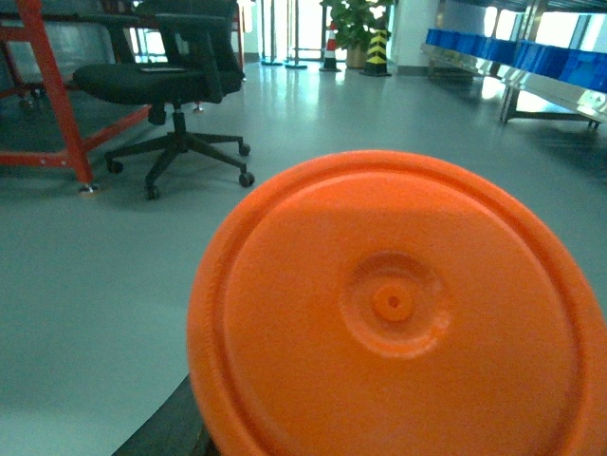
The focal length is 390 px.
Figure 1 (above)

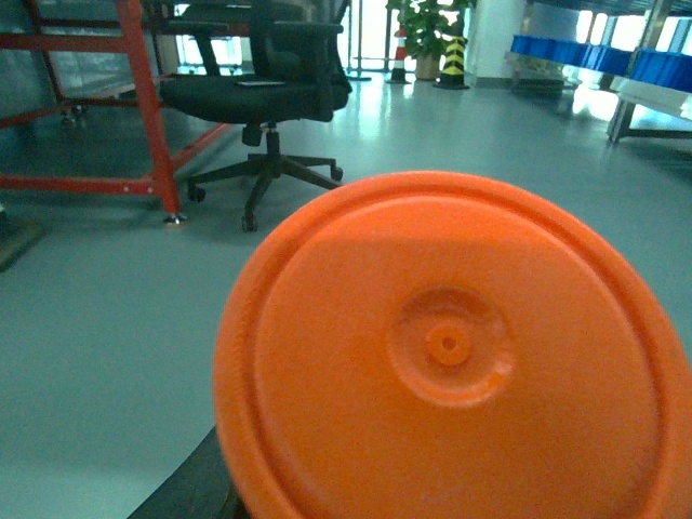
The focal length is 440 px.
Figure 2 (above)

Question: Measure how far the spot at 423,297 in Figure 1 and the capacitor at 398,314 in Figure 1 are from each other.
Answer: They're about 0.2 inches apart.

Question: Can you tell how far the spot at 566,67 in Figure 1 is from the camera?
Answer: 70.8 inches from the camera.

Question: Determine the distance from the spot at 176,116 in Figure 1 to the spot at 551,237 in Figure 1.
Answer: That's roughly 67.3 inches.

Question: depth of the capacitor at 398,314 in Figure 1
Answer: 2.7 inches from the camera.

